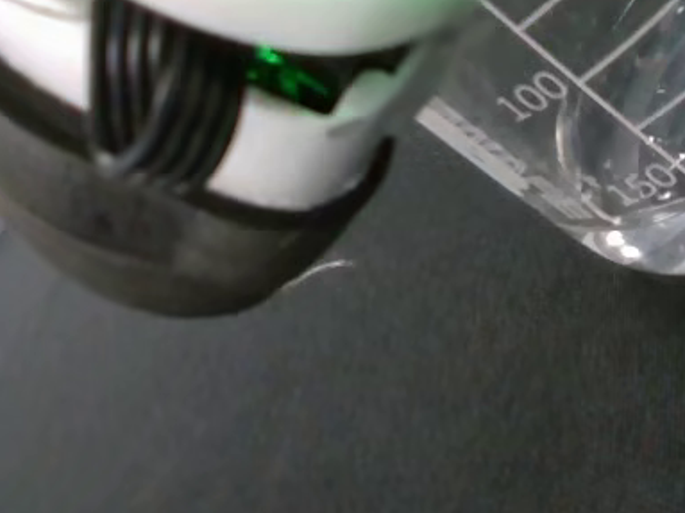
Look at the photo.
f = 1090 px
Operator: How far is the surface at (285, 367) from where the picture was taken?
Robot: About 22.8 cm from the camera.
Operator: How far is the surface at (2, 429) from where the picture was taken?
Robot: About 40.5 cm from the camera.
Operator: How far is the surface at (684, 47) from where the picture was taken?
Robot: About 11.5 cm from the camera.
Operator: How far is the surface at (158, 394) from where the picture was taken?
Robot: About 28.4 cm from the camera.
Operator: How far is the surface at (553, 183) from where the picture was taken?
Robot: About 13.1 cm from the camera.
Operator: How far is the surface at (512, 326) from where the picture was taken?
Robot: About 16.7 cm from the camera.
